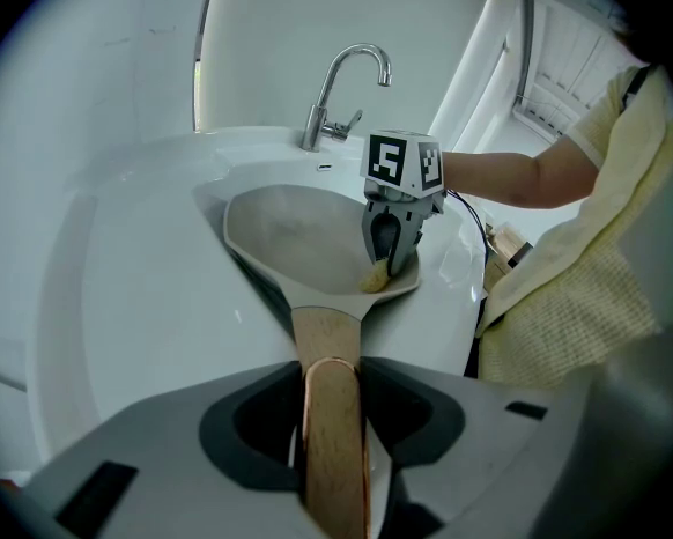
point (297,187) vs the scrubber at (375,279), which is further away point (297,187)
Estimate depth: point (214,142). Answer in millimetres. about 247 mm
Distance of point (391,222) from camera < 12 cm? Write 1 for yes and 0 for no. 0
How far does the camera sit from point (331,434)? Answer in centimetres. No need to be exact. about 7 cm
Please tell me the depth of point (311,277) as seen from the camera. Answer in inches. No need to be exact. about 11 in
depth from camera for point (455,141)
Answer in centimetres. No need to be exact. about 96 cm
